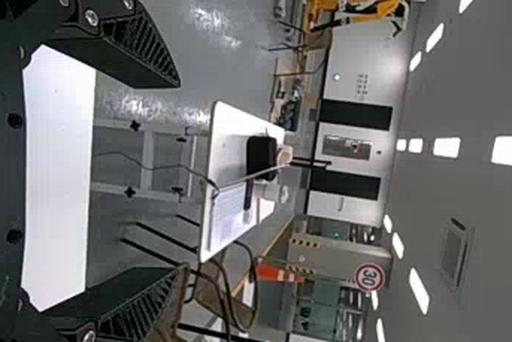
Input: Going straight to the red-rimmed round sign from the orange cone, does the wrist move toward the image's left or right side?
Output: right
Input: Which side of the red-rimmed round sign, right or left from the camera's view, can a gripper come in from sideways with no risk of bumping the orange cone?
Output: right
